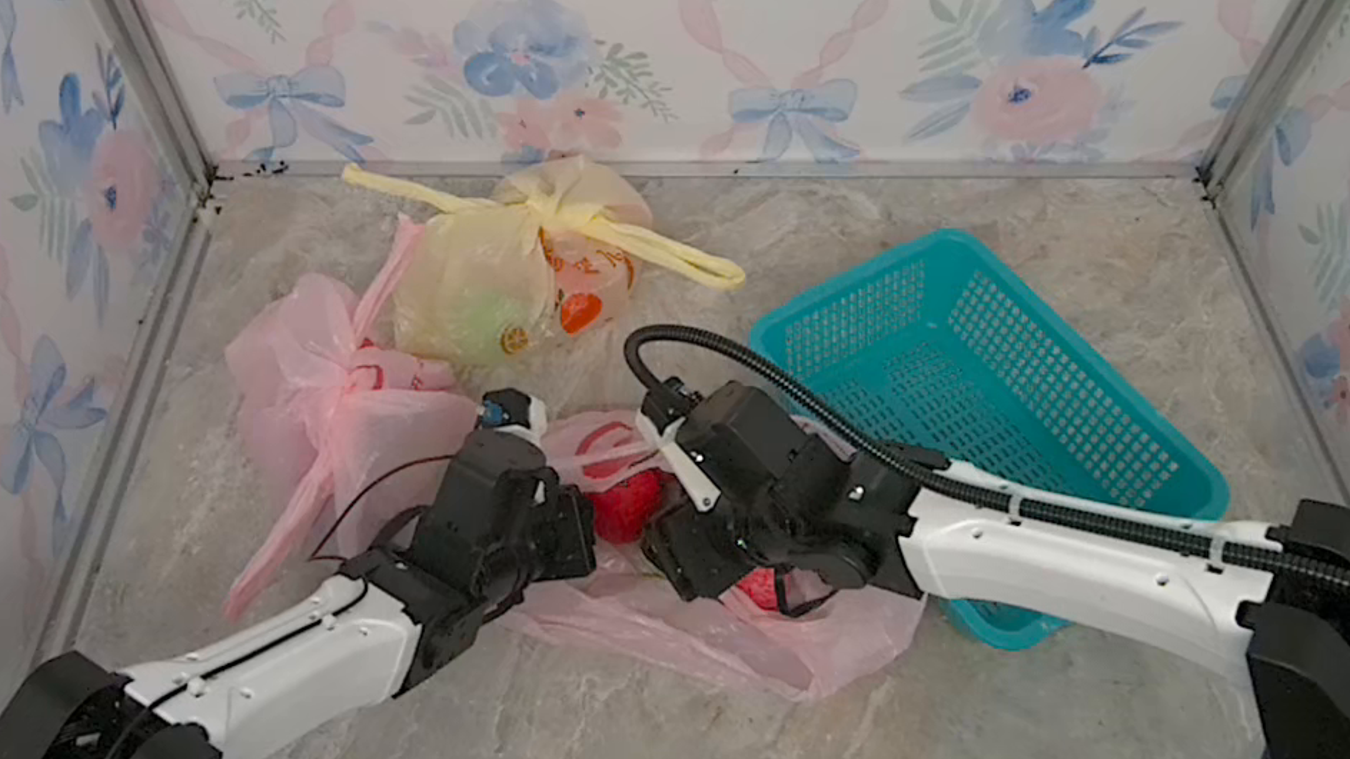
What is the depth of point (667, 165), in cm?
126.6
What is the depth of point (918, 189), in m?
1.22
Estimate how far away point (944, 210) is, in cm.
120.8
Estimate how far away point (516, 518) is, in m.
0.71
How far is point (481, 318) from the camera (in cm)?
101.2
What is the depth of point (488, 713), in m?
0.86
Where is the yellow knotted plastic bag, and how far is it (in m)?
(552, 255), 1.044 m
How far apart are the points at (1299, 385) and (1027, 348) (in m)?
0.35
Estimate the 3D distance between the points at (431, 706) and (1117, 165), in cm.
97.1
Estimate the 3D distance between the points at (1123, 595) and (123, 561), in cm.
82.1
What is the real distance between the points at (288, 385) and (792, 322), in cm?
44.7
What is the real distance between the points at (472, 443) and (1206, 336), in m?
0.79
